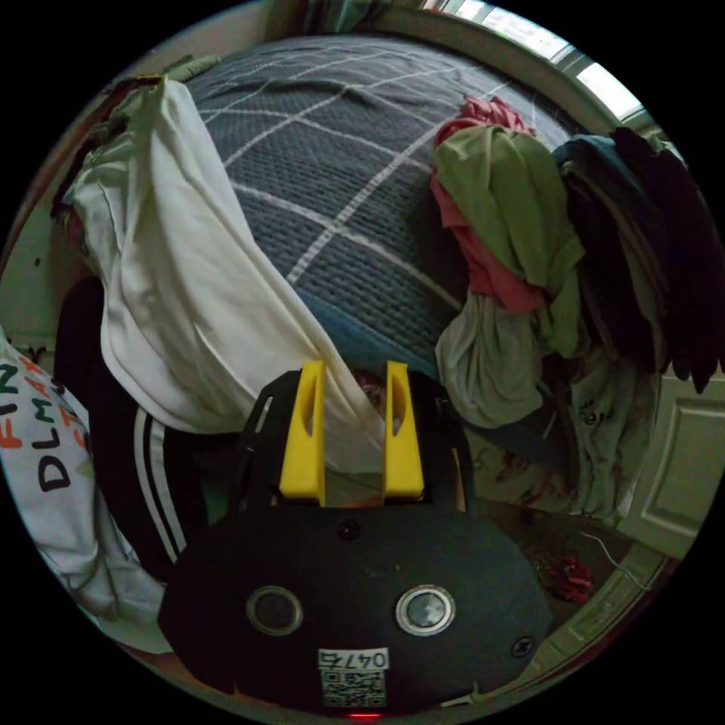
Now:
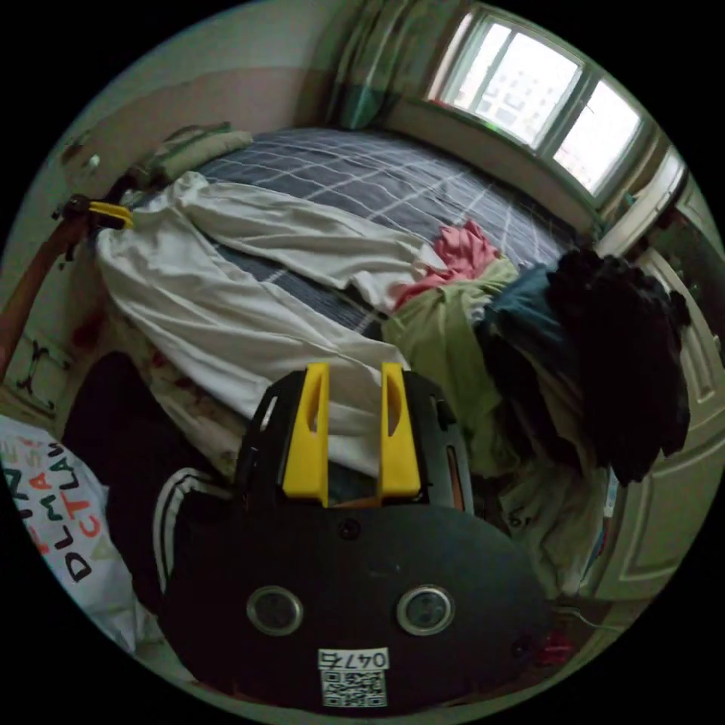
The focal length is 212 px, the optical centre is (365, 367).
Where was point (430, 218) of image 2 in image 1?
[450, 91]
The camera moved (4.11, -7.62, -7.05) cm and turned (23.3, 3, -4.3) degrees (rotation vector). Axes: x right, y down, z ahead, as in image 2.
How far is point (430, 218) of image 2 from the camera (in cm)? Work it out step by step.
Match in image 1: (450, 91)
Lens distortion: too large to triangulate
Estimated depth ≈ 52.5 cm
